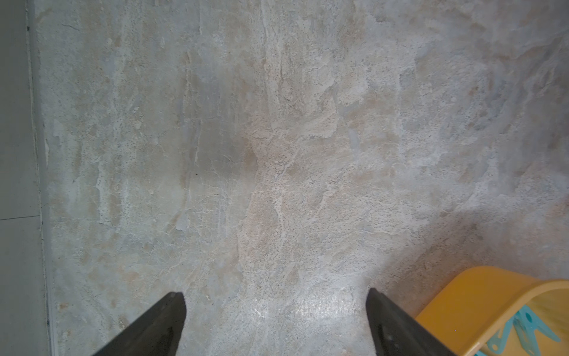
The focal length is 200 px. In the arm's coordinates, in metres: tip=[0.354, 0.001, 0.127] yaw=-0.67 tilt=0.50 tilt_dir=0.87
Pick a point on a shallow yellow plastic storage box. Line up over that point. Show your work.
Shallow yellow plastic storage box: pixel (471, 309)
Where the gripper would land: (276, 239)
Gap right in the picture ≈ 0.157 m
Gap up in the picture ≈ -0.044 m
Picture right, in the arm's axes = (cos(yaw), sin(yaw)) = (cos(-0.67), sin(-0.67)) = (0.784, -0.621)
Picture up, in the arm's axes = (-sin(yaw), cos(yaw)) = (0.621, 0.784)
Move = gap right × picture right + gap up × picture up = 0.157 × (0.784, -0.621) + (-0.044) × (0.621, 0.784) = (0.096, -0.132) m
Target = tip + move = (0.354, 0.001) + (0.096, -0.132) = (0.450, -0.131) m
Length of the move = √(0.096² + (-0.132)²) = 0.163 m
Lined up already (within 0.02 m)? 0.163 ≥ 0.02, so no
